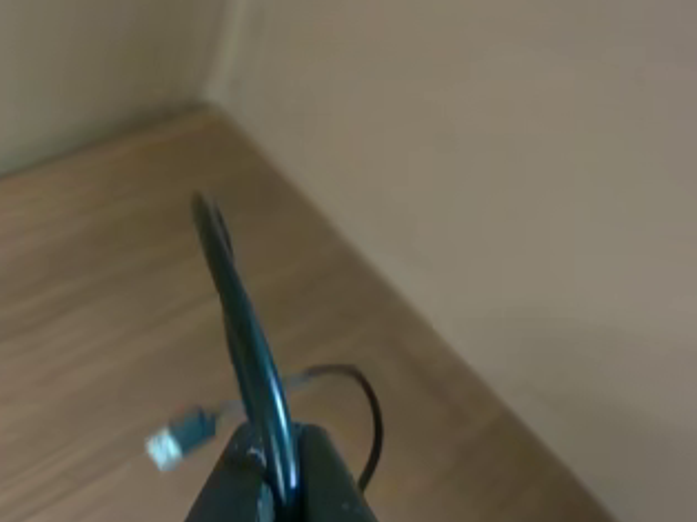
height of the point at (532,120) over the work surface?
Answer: ~20.3 cm
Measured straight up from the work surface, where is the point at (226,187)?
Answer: ~0.0 cm
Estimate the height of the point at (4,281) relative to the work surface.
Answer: ~0.0 cm
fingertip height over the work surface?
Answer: ~38.5 cm
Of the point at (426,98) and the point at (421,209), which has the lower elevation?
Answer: The point at (421,209)
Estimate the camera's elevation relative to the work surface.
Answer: ~47.5 cm
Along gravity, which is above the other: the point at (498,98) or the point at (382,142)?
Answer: The point at (498,98)
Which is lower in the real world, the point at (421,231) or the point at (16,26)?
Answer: The point at (421,231)
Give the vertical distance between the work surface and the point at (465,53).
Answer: ~20.9 cm
